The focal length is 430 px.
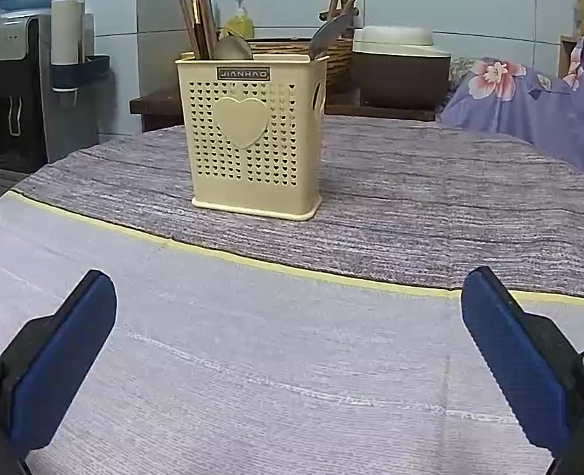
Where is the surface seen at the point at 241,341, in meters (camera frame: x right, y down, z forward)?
(-0.032, 0.067, 0.271)

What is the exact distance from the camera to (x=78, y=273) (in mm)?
332

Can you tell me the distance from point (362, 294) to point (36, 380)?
26.6 cm

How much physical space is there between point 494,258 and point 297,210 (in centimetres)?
19.3

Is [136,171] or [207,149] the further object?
[136,171]

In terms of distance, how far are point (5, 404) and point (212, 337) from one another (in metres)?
0.215

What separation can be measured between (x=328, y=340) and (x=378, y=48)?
781mm

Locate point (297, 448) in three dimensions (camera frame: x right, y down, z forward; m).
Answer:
(0.003, 0.105, 0.197)

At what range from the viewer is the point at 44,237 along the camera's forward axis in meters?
0.380

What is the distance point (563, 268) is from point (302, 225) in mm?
246

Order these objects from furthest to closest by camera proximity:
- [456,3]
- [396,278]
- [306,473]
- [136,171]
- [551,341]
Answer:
[456,3] → [136,171] → [396,278] → [306,473] → [551,341]

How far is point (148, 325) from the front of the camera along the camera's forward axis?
0.281 meters

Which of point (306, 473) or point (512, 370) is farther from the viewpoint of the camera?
point (306, 473)

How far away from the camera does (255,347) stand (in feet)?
0.874

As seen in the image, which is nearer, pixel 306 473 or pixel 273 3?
pixel 306 473

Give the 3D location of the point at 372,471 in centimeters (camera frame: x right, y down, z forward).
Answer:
(3.7, 11.2, 18.1)

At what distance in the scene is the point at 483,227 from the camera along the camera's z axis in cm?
39.7

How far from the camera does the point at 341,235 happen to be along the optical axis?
400 millimetres

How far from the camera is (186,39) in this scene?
4.316 feet

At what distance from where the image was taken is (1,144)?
1023 mm

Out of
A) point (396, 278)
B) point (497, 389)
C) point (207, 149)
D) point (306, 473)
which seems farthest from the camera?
point (207, 149)

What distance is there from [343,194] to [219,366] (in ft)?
0.939

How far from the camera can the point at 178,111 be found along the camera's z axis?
1.063 m
